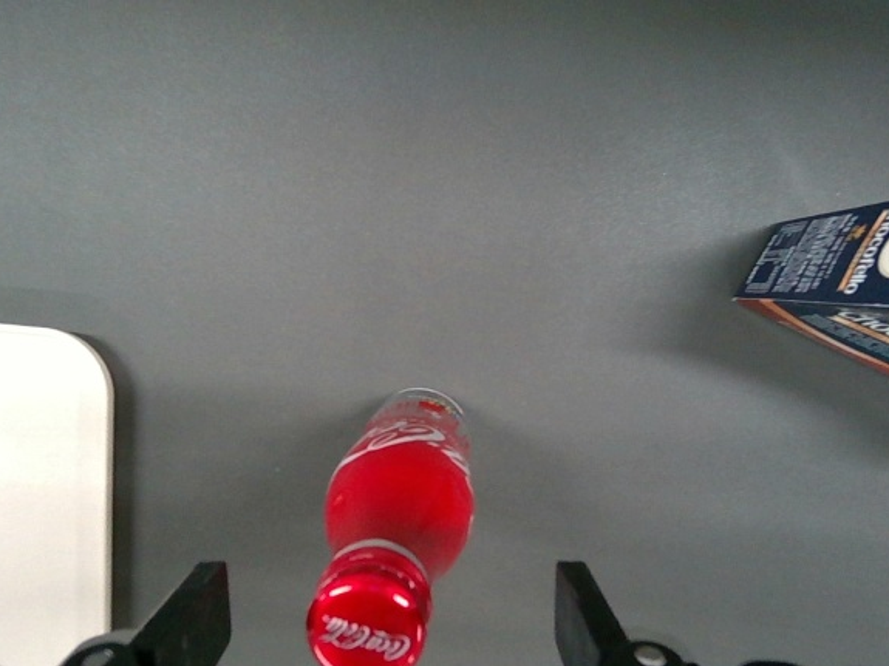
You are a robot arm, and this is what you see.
1. How much reach is still needed along the approach axis to get level with the coke bottle at (393, 533)?
6 mm
2. Compute the up-down displacement of the coke bottle at (393, 533) from the gripper's pointing axis in the gripper's own frame.
up by 9 mm
3. Give the horizontal offset in the image from the fingertips to the coke bottle at (393, 533).
right by 2 mm
